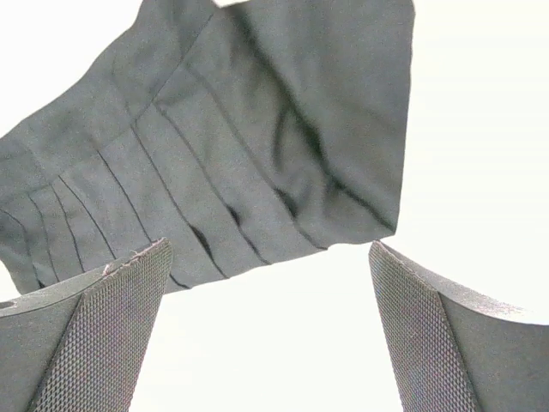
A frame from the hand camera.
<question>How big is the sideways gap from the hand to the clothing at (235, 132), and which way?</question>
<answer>3.1 centimetres left</answer>
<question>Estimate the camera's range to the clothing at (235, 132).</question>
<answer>25.9 centimetres</answer>
